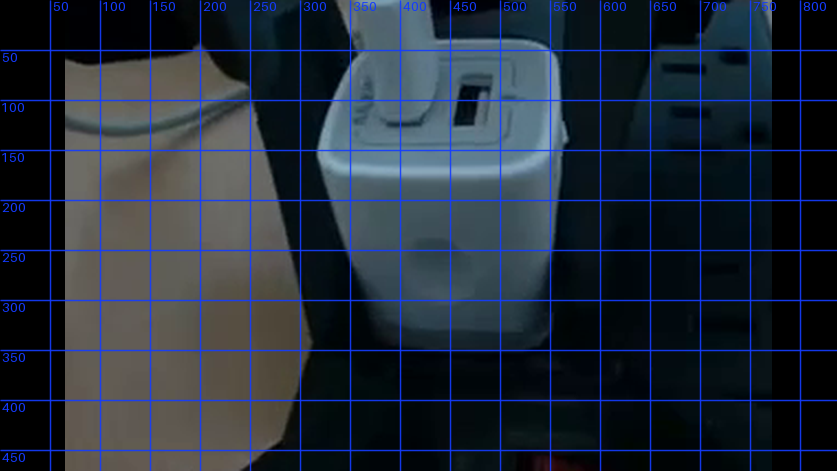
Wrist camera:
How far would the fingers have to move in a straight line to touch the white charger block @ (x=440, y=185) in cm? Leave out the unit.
3.9
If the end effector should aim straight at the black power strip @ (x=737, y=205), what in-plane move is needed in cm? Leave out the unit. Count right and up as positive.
[+4.2, +2.2]
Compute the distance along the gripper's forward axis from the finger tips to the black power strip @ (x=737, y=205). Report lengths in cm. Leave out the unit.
2.9
